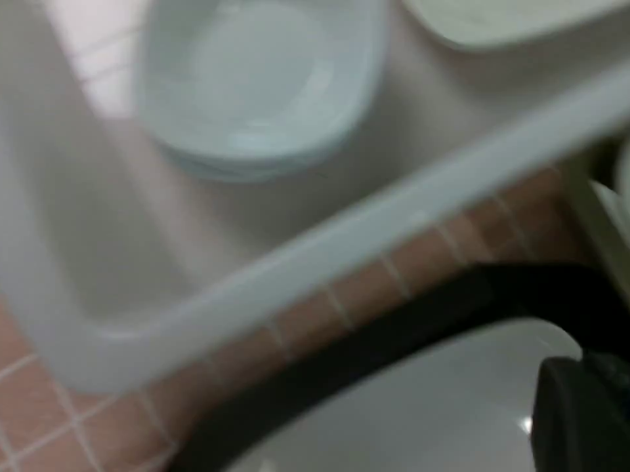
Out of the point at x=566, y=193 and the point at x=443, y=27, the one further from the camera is the point at x=443, y=27.
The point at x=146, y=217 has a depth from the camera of 35.0 cm.
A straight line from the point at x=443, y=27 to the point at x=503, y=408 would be 22.2 cm long.
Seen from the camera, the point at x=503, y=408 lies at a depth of 33.1 cm.
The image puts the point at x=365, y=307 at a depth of 34.1 cm.
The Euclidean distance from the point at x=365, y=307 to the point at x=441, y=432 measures 8.3 cm.
